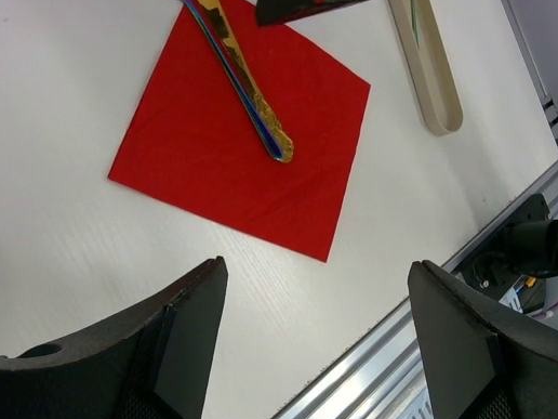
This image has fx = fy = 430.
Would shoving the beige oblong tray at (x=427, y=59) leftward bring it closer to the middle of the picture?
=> yes
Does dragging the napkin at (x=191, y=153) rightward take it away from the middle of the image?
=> no
